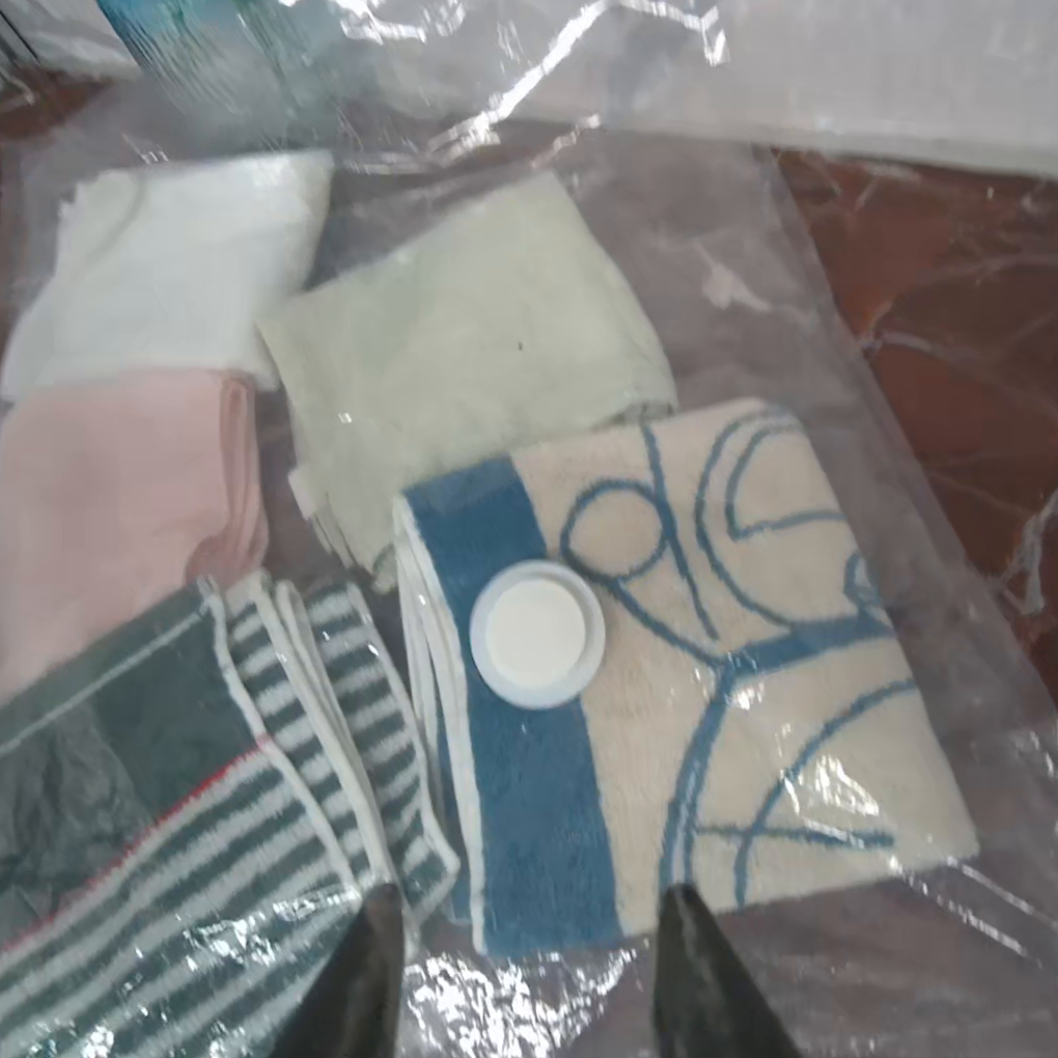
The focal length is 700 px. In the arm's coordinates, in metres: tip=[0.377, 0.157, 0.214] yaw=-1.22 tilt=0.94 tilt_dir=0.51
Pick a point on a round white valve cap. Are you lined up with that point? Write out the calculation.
Round white valve cap: at (536, 637)
Spot straight below the gripper: (644, 893)
Error right in the picture ≈ -0.036 m
Error up in the picture ≈ 0.089 m
Picture right, in the arm's axes = (cos(yaw), sin(yaw)) = (cos(-1.22), sin(-1.22)) = (0.344, -0.939)
Picture up, in the arm's axes = (-sin(yaw), cos(yaw)) = (0.939, 0.344)
Move = error right * picture right + error up * picture up = -0.036 * (0.344, -0.939) + 0.089 * (0.939, 0.344) = (0.071, 0.064) m
Target = tip + move = (0.377, 0.157) + (0.071, 0.064) = (0.448, 0.221) m
Distance to move = sqrt(0.071^2 + 0.064^2) = 0.096 m
Lined up (within 0.02 m)? 0.096 >= 0.02, so no
